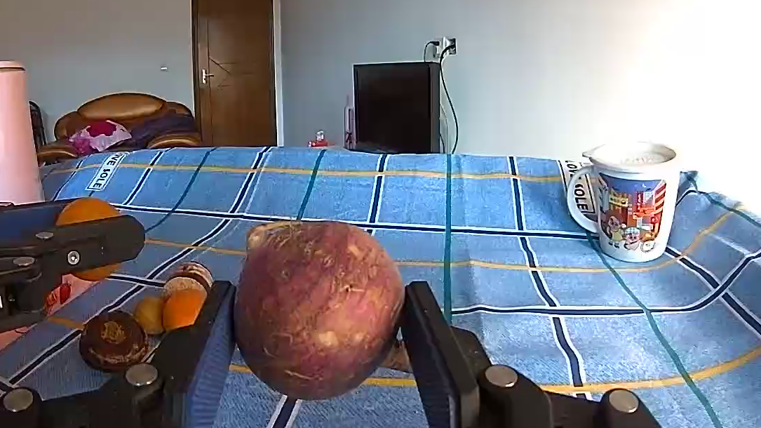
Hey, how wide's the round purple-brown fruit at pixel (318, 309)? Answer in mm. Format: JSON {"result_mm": 41}
